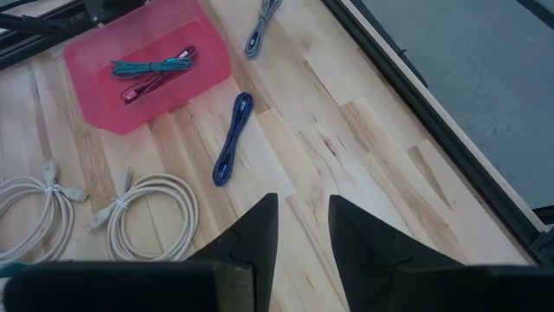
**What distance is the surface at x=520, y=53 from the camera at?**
About 1449 millimeters from the camera.

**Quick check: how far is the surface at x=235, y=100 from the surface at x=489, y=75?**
Best guess: 1519 millimeters.

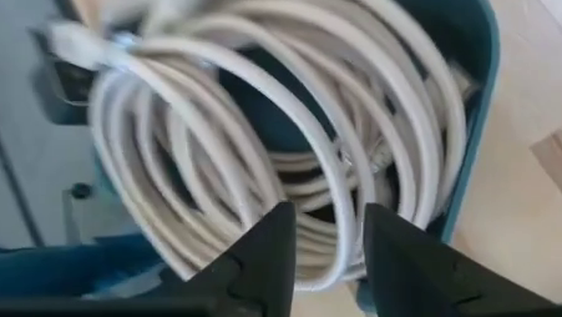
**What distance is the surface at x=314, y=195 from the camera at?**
About 194 millimeters from the camera.

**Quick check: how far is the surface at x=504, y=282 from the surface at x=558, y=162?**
Best guess: 179 millimeters.

